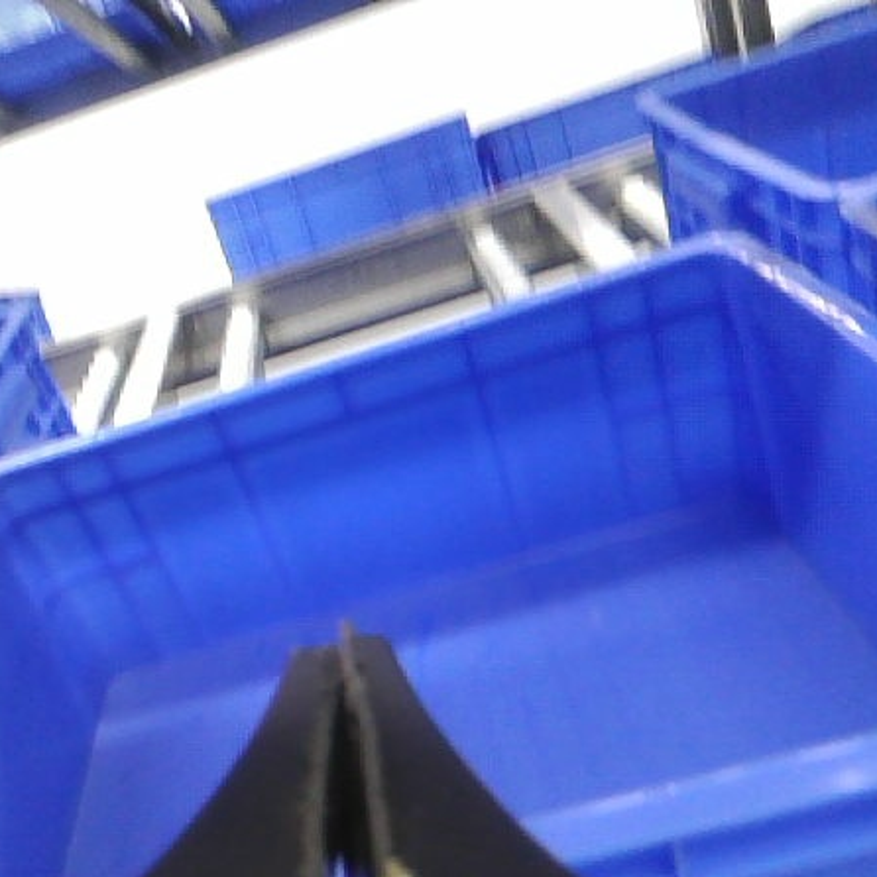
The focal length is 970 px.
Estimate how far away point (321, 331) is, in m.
1.152
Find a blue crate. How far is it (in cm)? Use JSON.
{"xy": [274, 225], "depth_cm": 152.6}
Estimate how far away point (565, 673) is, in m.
0.493
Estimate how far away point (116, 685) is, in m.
0.592
